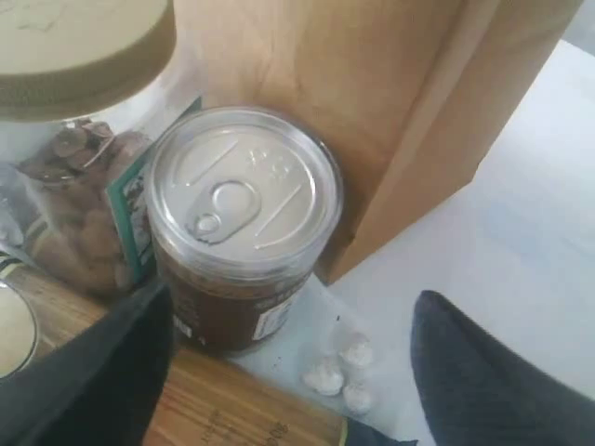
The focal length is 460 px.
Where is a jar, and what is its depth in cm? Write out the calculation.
Location: (244, 188)
Edge pixels: (147, 182), (312, 268)
Span in the image = √((312 - 147)² + (268 - 182)²) = 186 px
Real span ≈ 6.6 cm
Distance from the camera = focal length × real span / span in the image = 460 × 6.6 / 186 = 16.3 cm
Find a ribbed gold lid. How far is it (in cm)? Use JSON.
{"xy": [75, 56], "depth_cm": 12.5}
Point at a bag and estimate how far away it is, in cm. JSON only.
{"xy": [410, 85], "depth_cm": 16.1}
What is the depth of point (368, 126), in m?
0.185
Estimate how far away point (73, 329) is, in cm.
20.9
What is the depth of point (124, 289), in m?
0.228
